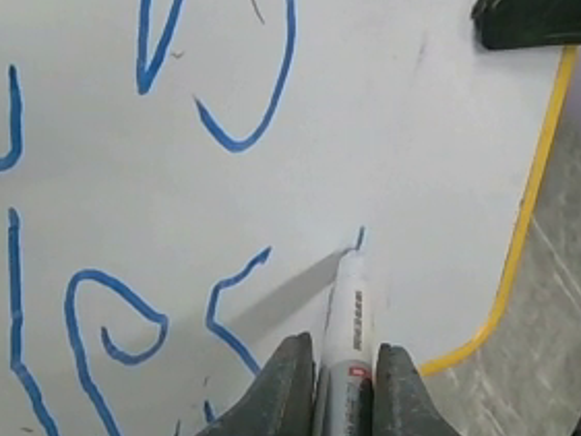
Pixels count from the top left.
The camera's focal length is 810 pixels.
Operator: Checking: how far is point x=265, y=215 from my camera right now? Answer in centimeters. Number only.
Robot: 20.0
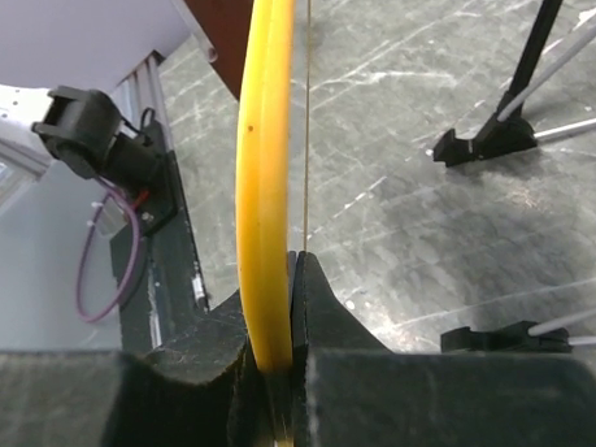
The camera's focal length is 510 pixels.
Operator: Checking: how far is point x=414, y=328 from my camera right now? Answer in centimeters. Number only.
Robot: 36.6
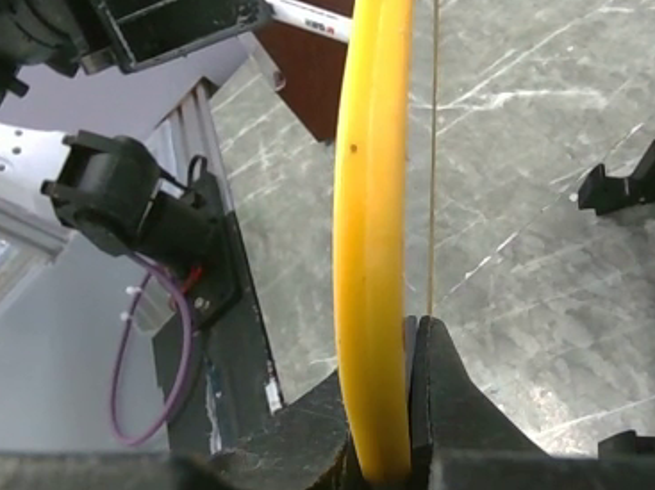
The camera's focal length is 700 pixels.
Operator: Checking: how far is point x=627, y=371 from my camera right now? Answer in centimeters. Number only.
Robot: 34.4
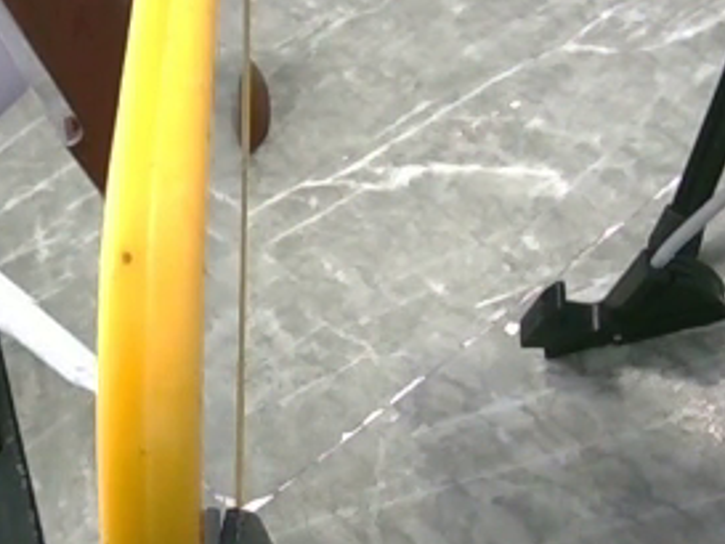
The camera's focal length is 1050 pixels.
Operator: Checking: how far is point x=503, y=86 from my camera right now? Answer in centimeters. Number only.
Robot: 53.3
